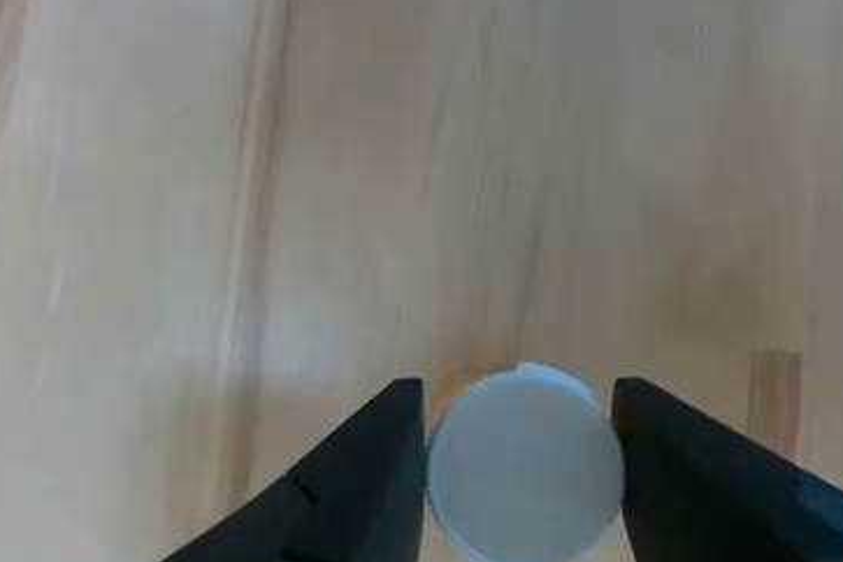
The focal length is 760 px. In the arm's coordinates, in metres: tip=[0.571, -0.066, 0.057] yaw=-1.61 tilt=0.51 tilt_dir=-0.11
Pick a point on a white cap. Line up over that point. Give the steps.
White cap: at (523, 454)
Spot straight below the gripper: (537, 423)
Gap right in the picture ~ -0.003 m
Gap up in the picture ~ -0.004 m
Picture right, in the arm's axes = (cos(yaw), sin(yaw)) = (cos(-1.61), sin(-1.61)) = (-0.039, -0.999)
Picture up, in the arm's axes = (-sin(yaw), cos(yaw)) = (0.999, -0.039)
Move = gap right * picture right + gap up * picture up = -0.003 * (-0.039, -0.999) + (-0.004) * (0.999, -0.039) = (-0.004, 0.003) m
Target = tip + move = (0.571, -0.066) + (-0.004, 0.003) = (0.567, -0.063) m
Distance to move = sqrt((-0.004)**2 + 0.003**2) = 0.005 m
Lined up to begin with (within 0.02 m)? 0.005 < 0.02, so yes
